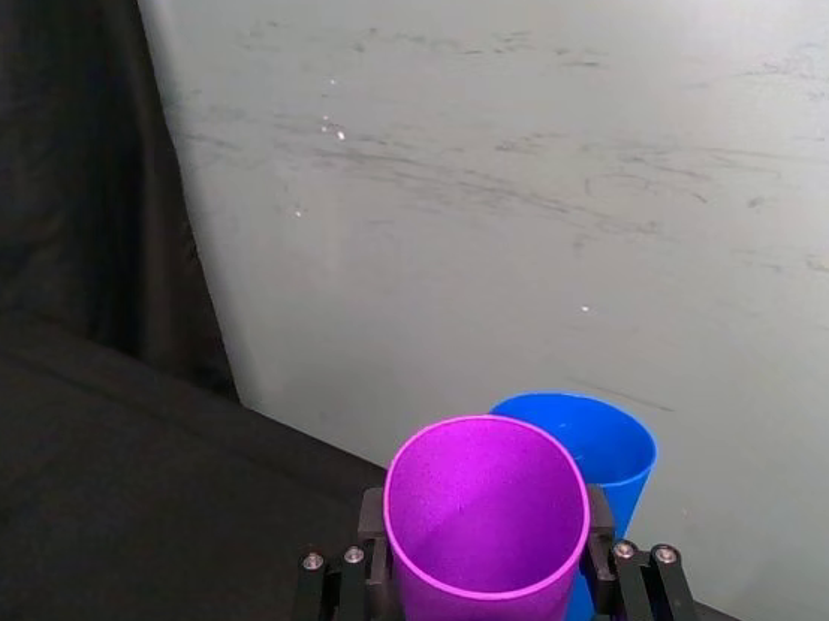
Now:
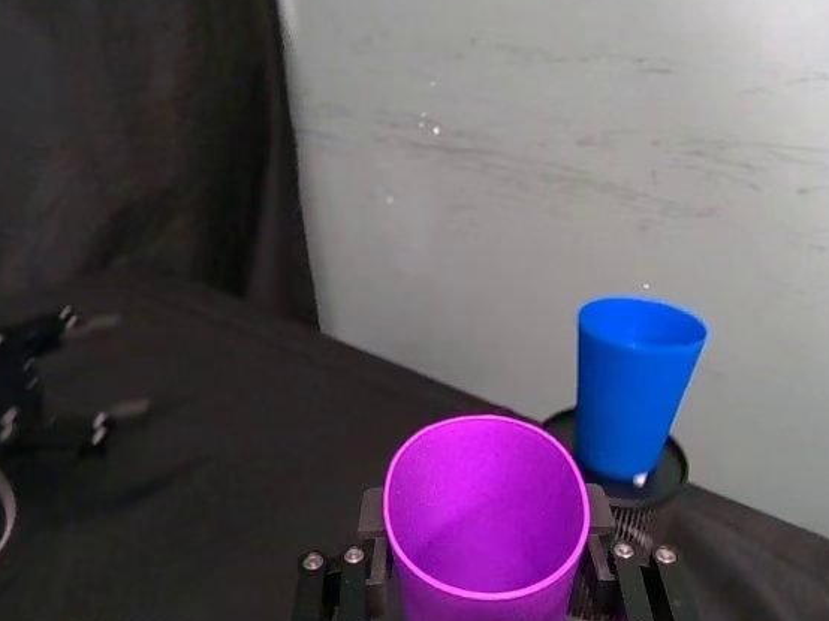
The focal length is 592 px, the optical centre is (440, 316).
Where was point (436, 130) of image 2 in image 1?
[341, 135]
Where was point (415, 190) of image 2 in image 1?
[324, 203]
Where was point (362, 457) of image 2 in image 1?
[238, 577]
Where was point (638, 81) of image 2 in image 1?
[562, 76]
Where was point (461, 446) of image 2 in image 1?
moved
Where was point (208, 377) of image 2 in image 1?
[56, 470]
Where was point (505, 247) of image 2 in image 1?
[427, 266]
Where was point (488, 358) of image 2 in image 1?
[419, 386]
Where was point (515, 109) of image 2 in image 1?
[426, 111]
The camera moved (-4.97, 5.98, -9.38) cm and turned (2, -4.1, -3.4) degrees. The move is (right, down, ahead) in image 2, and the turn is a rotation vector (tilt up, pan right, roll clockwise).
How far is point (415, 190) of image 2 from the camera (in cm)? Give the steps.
Same point in image 1: (324, 203)
Lens distortion: small
Without the rotation = (324, 203) rotated by (-2, 4.1, 3.4) degrees = (374, 220)
Disparity in x = 374 - 415 = -41 px
Pixels from centre = 374 - 440 = -66 px
Depth = (focal length * move right - pixels from centre * move ahead) / disparity = (592 * (-4.97) - (-66) * (-9.38)) / (-41) = (-2942.24 - 619.08) / (-41) = -3561.32 / (-41) = 86.9 cm
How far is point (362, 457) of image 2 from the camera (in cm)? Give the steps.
Same point in image 1: (238, 577)
Lens distortion: small
Without the rotation = (238, 577) rotated by (-2, 4.1, 3.4) degrees = (266, 585)
Disparity in y = 585 - 457 = 128 px
Pixels from centre = 585 - 316 = 269 px
Depth = (focal length * move down - pixels from centre * move ahead) / disparity = (592 * 5.98 - 269 * (-9.38)) / 128 = (3540.16 - (-2523.22)) / 128 = 6063.38 / 128 = 47.4 cm
